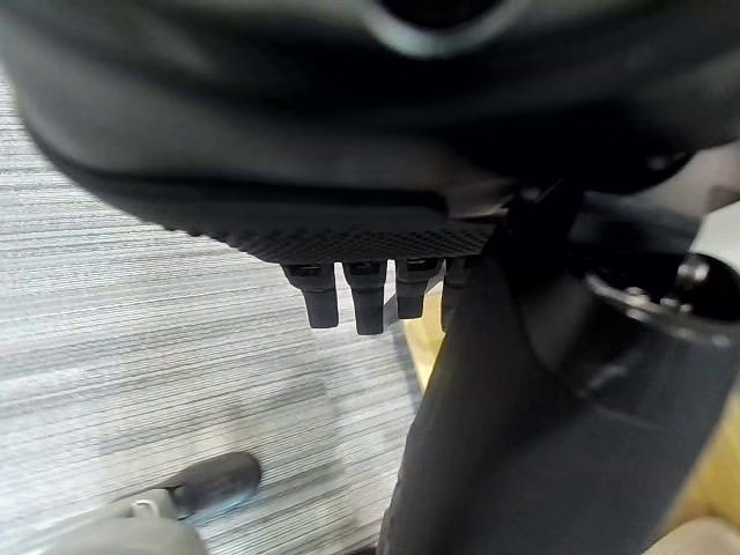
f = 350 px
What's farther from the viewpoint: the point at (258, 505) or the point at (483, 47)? point at (258, 505)
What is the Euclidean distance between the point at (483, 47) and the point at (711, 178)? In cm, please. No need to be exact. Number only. 4
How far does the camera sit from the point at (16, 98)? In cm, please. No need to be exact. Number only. 4
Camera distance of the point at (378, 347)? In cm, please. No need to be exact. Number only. 61
